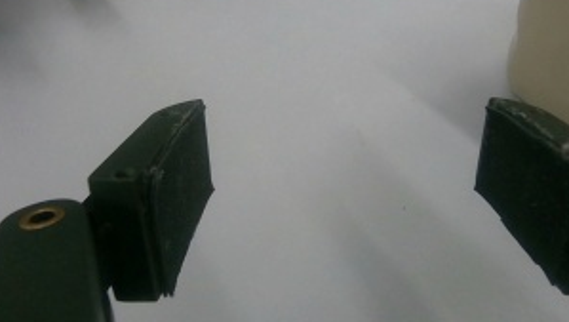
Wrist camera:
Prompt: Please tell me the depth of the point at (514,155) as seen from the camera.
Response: 8.7 cm

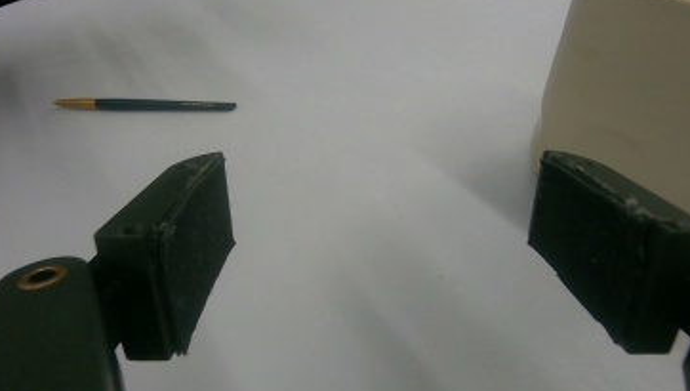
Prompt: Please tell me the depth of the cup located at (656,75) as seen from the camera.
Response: 13.8 cm

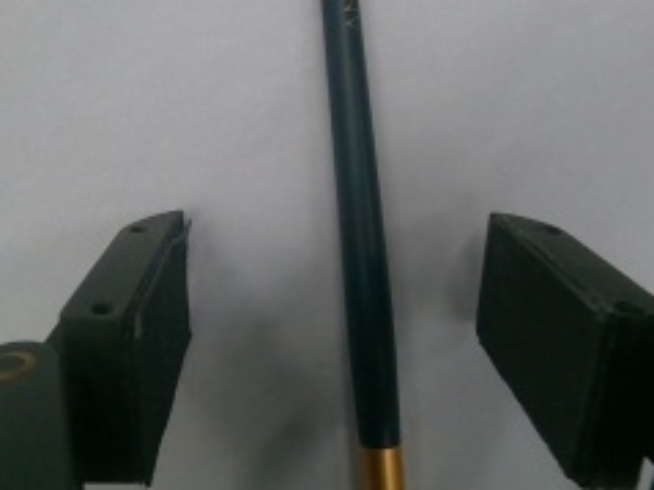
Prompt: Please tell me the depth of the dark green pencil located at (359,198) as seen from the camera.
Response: 10.3 cm

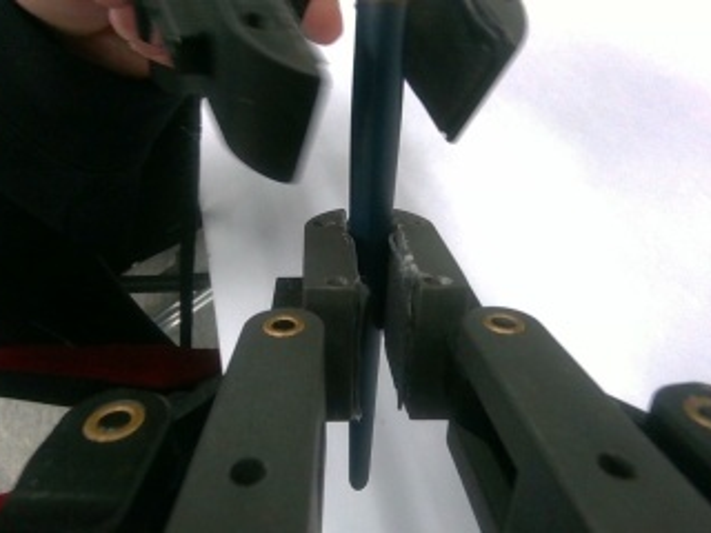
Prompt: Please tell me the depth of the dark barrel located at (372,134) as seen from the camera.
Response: 8.9 cm

